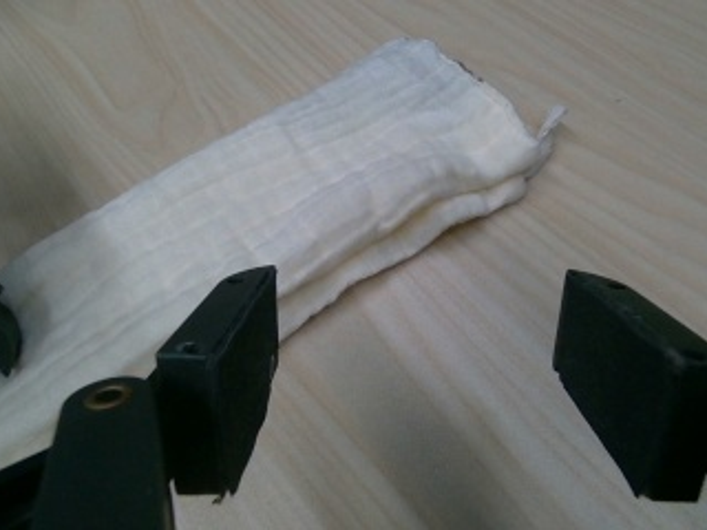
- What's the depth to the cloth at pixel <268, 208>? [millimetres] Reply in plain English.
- The z-distance from the camera to the cloth at pixel <268, 208> is 174 mm.
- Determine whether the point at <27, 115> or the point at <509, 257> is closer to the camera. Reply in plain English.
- The nearer to the camera, of the point at <27, 115> and the point at <509, 257>, is the point at <509, 257>.
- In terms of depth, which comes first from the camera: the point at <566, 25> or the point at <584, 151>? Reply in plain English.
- For the point at <566, 25> versus the point at <584, 151>, closer to the camera is the point at <584, 151>.
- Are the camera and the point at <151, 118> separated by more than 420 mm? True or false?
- false
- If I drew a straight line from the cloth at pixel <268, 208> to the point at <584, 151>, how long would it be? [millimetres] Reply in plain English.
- The distance of the cloth at pixel <268, 208> from the point at <584, 151> is about 120 mm.
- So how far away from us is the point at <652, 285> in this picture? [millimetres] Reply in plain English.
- The distance between the lens and the point at <652, 285> is 150 mm.
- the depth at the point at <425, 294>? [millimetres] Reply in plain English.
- The camera depth at the point at <425, 294> is 154 mm.
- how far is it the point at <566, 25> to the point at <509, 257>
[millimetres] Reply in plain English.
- A straight line from the point at <566, 25> to the point at <509, 257> would be 129 mm long.
